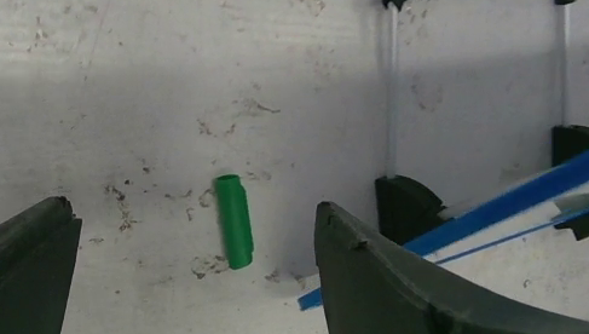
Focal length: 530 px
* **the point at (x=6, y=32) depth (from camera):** 177mm
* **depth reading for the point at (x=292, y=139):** 256mm
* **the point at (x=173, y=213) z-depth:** 226mm
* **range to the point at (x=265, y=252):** 256mm
